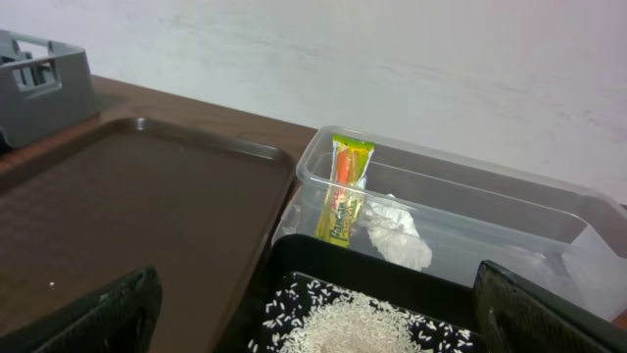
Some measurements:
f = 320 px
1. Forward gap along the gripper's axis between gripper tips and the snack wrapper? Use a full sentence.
Along the tool axis, the snack wrapper sits beyond the tool tip by 0.258 metres.
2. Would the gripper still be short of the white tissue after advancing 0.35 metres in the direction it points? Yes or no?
No.
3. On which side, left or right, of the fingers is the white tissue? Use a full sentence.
For alignment with the white tissue, the direction of travel is right.
